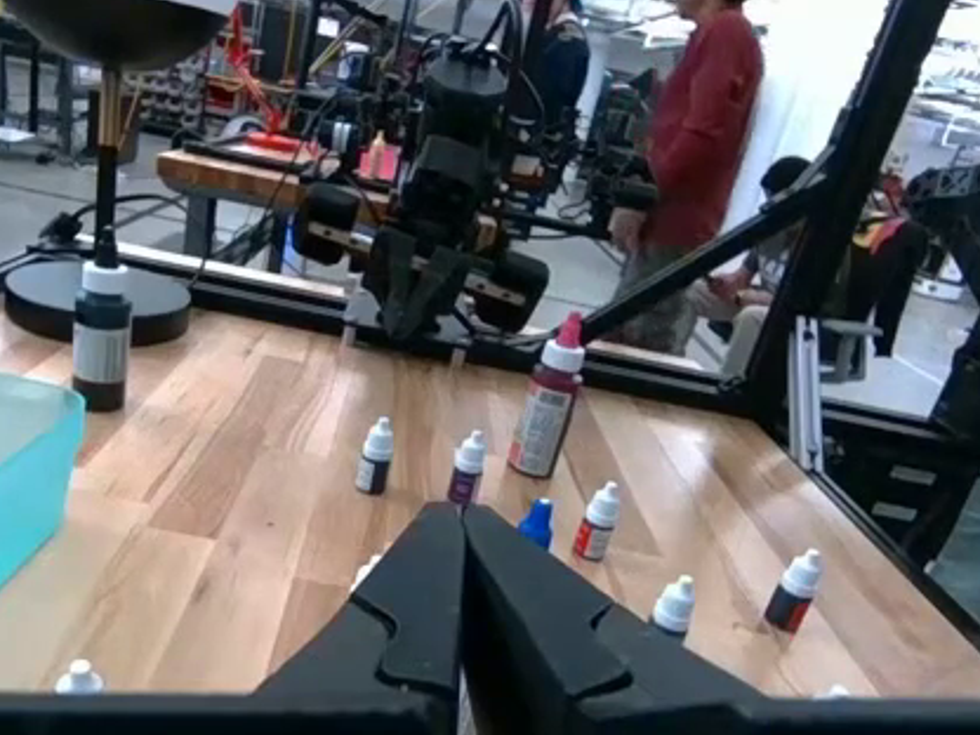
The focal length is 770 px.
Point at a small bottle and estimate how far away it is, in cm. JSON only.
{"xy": [594, 533], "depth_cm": 41.2}
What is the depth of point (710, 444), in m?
0.594
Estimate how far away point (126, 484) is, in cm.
39.2
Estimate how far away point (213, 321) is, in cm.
62.0
